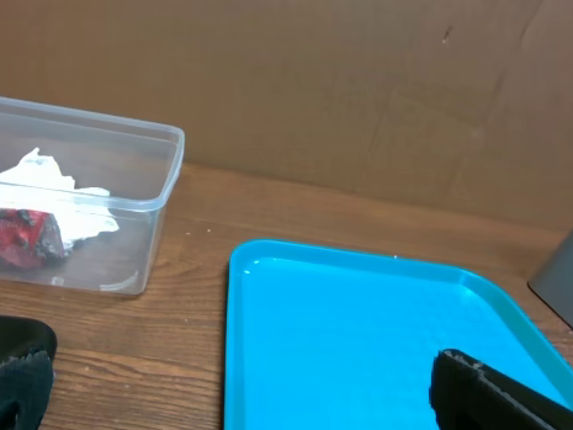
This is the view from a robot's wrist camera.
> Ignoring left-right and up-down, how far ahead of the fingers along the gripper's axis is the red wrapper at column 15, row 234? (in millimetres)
201 mm or so.
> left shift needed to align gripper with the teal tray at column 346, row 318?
No.
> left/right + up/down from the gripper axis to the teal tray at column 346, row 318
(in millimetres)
Move the gripper 96 mm right and 171 mm down.
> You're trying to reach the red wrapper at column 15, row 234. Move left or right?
Left!
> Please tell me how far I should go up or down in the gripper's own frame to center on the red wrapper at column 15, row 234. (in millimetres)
Move the gripper 71 mm down.
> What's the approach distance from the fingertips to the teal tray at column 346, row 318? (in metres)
0.225 m.
